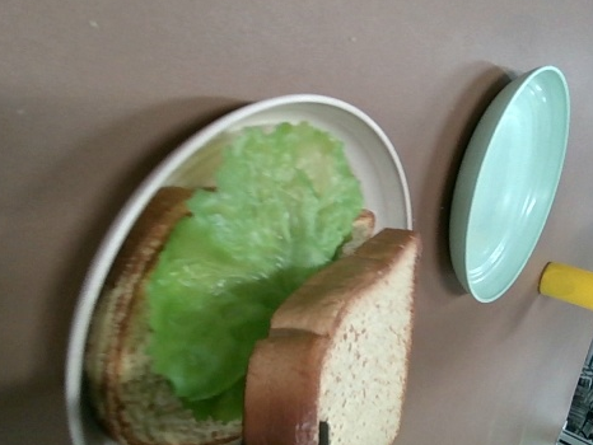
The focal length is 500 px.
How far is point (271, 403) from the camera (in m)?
0.132
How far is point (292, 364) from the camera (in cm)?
13.5
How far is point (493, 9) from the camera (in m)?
0.342
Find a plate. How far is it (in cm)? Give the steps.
Position in the image: (512, 163)
Edge pixels: (472, 295), (542, 67)
Apparent span = √((542 − 472)² + (295 − 67)²) = 239 px
Real span ≈ 19.1 cm
Distance from the camera = focal length × real span ÷ apparent span = 500 × 19.1 ÷ 239 = 40.0 cm
